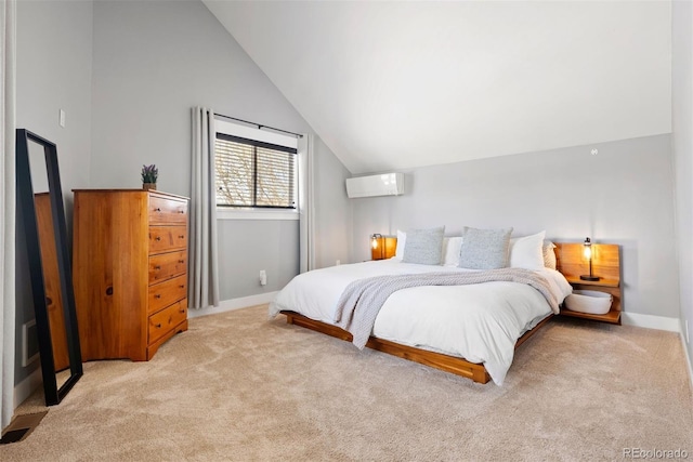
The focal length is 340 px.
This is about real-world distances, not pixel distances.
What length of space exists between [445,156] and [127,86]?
3567 millimetres

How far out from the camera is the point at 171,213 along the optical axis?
283 cm

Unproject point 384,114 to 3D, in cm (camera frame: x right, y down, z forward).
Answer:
(47, -142, 409)

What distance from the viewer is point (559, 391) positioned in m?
1.94

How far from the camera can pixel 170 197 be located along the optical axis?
9.19 ft

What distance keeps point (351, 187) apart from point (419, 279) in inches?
108

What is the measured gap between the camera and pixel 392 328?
234 cm

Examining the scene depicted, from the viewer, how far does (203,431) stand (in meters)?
1.60

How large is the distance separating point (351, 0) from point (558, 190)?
2.83 meters

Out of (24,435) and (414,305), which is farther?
(414,305)

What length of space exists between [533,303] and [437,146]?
7.85 ft

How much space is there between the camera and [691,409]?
174cm

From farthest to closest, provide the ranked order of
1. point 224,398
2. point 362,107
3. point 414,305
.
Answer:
point 362,107, point 414,305, point 224,398

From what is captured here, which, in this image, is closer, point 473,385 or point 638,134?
point 473,385

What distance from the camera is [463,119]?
370 centimetres

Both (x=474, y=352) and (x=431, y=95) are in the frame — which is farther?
(x=431, y=95)

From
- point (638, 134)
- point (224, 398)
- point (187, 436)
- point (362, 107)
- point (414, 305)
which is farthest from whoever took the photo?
point (362, 107)

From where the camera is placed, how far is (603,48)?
2615mm

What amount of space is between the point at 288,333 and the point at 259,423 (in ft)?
4.52

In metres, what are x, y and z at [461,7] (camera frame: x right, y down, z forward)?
(0.93, -1.80, 2.71)

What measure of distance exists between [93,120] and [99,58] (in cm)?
56

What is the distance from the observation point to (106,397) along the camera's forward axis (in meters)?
1.91

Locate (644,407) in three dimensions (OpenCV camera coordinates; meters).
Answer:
(1.56, 0.92, 1.76)
